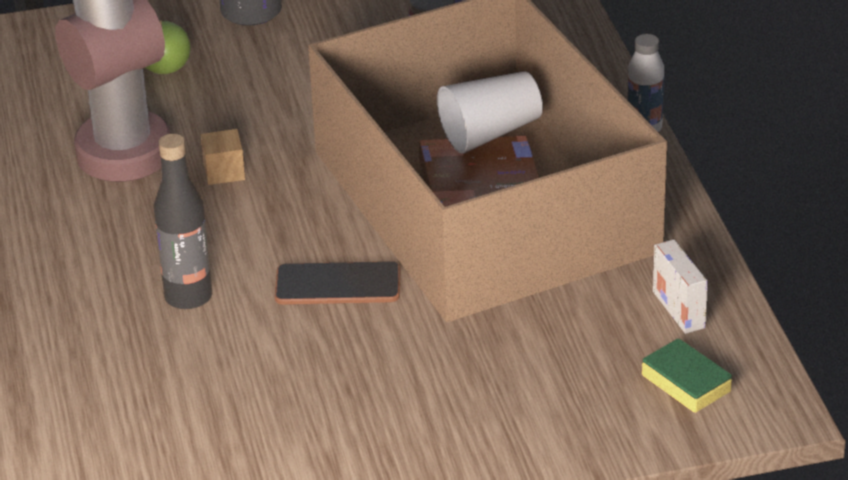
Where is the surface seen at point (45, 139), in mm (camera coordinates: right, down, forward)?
(-508, -135, 3412)

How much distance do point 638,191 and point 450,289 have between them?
0.263m

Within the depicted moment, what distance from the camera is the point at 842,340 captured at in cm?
447.7

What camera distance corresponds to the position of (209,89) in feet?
11.468

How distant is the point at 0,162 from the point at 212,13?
1.441 ft

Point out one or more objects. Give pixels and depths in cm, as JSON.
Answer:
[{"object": "bottle", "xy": [181, 230], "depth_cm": 304.2}, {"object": "phone", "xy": [337, 282], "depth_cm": 313.5}]

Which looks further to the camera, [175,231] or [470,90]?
[470,90]

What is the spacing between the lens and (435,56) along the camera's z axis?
3.363 m

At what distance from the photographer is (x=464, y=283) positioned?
10.031ft

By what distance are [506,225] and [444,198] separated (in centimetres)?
18.3

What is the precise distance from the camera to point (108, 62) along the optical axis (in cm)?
321.9

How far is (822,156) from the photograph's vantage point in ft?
16.130

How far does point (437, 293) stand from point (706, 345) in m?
0.330

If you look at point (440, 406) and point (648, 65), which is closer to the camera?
point (440, 406)

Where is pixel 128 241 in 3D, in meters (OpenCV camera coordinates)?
(-0.375, 0.002, 3.227)

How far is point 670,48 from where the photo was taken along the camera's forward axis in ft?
17.166

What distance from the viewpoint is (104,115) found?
329.7cm

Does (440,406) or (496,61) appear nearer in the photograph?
(440,406)
